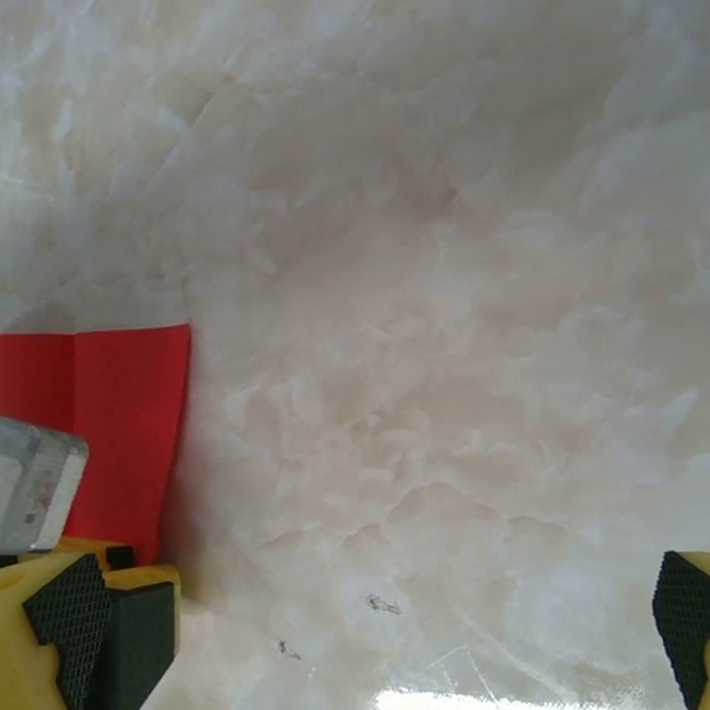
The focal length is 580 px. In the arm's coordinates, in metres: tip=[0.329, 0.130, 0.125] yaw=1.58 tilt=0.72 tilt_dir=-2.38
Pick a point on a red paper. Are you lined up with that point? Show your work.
Red paper: pixel (110, 388)
Spot straight below the gripper: (557, 482)
Gap right in the image: about -0.228 m
Gap up in the image: about 0.032 m
Image right, in the arm's axes = (cos(yaw), sin(yaw)) = (cos(1.58), sin(1.58)) = (-0.009, 1.000)
Image up, in the arm's axes = (-sin(yaw), cos(yaw)) = (-1.000, -0.009)
Move = gap right * image right + gap up * image up = -0.228 * (-0.009, 1.000) + 0.032 * (-1.000, -0.009) = (-0.030, -0.228) m
Target = tip + move = (0.329, 0.130) + (-0.030, -0.228) = (0.299, -0.098) m
Distance to move = sqrt((-0.030)^2 + (-0.228)^2) = 0.230 m
Lined up (within 0.02 m)? 0.230 >= 0.02, so no
